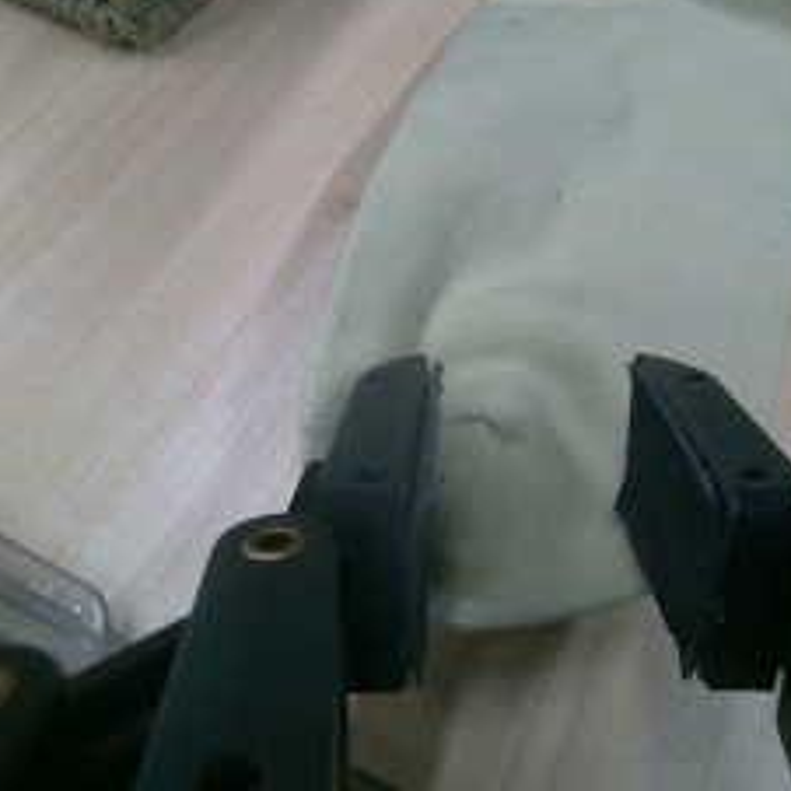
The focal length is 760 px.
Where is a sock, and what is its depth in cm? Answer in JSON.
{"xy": [579, 232], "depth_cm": 13.7}
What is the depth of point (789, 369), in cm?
12.9
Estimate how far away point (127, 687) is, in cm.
6.2
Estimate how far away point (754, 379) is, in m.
0.127
